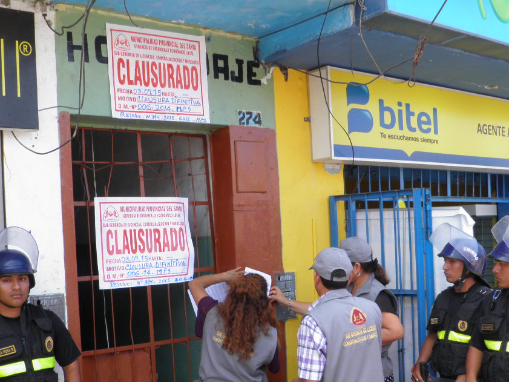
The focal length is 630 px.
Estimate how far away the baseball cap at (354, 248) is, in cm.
352.0
